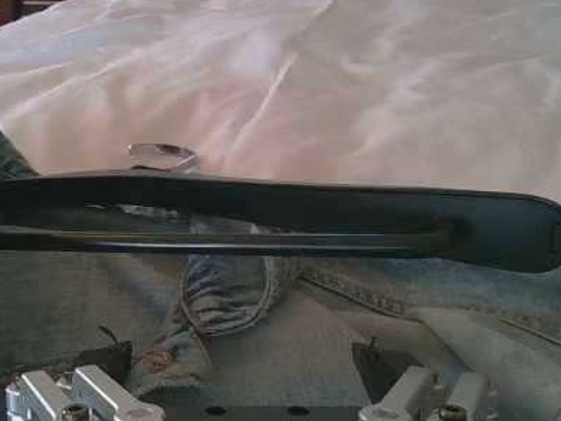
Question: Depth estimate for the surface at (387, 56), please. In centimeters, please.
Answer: 62.6cm

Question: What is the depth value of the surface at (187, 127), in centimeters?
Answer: 44.8cm

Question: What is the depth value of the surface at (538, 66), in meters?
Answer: 0.604m

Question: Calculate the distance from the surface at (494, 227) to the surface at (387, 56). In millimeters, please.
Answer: 454mm

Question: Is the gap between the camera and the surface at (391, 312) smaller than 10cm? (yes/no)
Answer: no

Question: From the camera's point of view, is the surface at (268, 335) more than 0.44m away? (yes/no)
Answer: no

